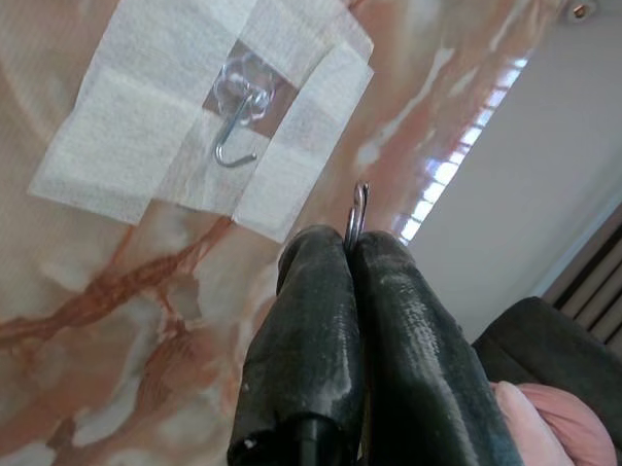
Depth order question: does the spot at pixel (x=8, y=389) come after the spot at pixel (x=324, y=144) going away from the camera? Return a boolean.
=> False
Please determine how far apart the spot at pixel (x=263, y=180) and the spot at pixel (x=8, y=389) are. Give it in m.
=> 0.137 m
Quick one: the spot at pixel (x=263, y=180) or the spot at pixel (x=193, y=55), which is farther out from the camera?
=> The spot at pixel (x=263, y=180)
farther from camera: the spot at pixel (x=125, y=34) or the spot at pixel (x=207, y=311)?
=> The spot at pixel (x=207, y=311)
Checking: how far is the spot at pixel (x=138, y=341) from my camera right now, in m?
=> 0.202 m
